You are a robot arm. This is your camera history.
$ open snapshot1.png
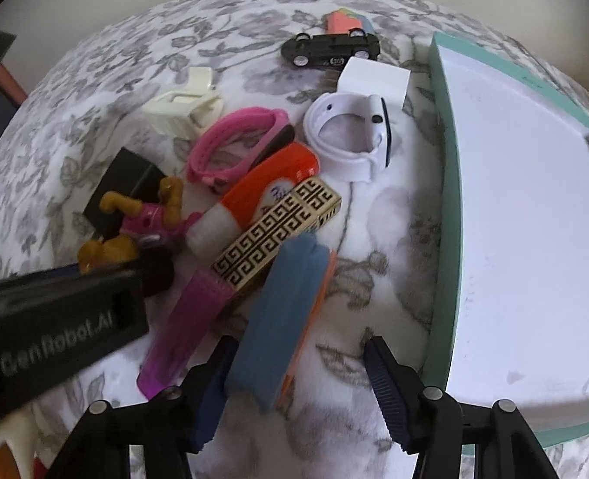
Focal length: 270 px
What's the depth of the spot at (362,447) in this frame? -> 3.9 inches.
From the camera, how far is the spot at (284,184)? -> 5.0 inches.
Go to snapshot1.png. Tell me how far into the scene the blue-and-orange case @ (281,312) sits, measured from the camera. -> 3.6 inches.
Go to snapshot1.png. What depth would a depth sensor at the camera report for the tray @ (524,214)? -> 5.0 inches.
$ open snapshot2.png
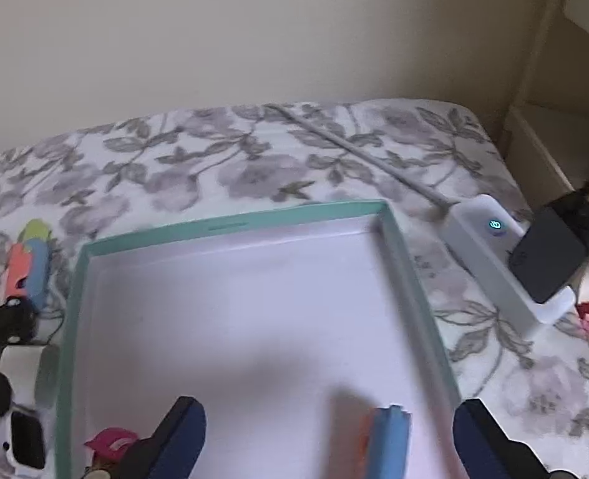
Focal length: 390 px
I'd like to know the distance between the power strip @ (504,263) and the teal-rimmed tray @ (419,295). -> 2.8 inches.
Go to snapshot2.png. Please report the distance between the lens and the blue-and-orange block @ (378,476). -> 5.8 inches.
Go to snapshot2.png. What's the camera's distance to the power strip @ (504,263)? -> 9.6 inches.
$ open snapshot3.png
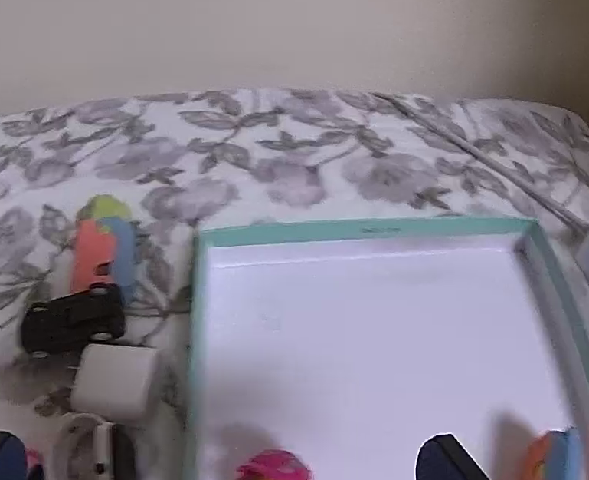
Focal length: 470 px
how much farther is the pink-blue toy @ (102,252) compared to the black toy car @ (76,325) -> 1.7 inches.
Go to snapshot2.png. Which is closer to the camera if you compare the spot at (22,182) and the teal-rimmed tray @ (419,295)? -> The teal-rimmed tray @ (419,295).
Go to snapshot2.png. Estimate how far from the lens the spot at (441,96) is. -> 17.8 inches.
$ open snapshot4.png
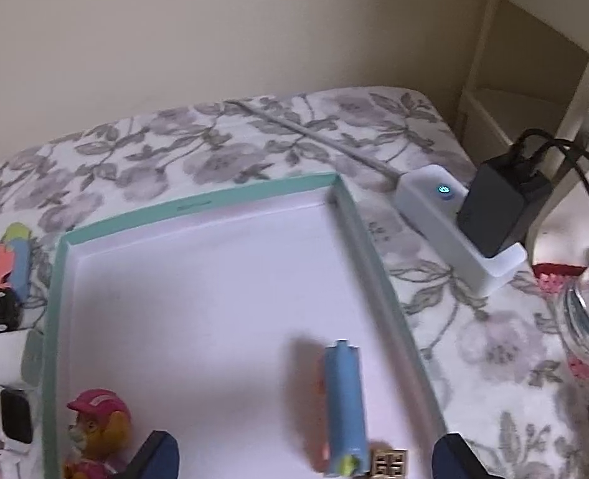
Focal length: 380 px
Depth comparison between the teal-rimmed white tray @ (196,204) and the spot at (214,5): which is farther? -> The spot at (214,5).
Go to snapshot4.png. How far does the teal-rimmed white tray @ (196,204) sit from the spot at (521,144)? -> 9.2 inches.
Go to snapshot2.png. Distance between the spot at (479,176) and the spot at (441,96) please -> 6.4 inches.
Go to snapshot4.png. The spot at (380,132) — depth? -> 15.7 inches.
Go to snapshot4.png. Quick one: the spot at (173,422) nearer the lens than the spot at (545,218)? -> Yes.
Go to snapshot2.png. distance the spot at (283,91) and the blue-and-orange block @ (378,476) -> 16.2 inches.
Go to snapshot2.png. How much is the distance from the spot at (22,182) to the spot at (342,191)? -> 14.3 inches.
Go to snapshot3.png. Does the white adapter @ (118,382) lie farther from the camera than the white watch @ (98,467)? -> Yes.
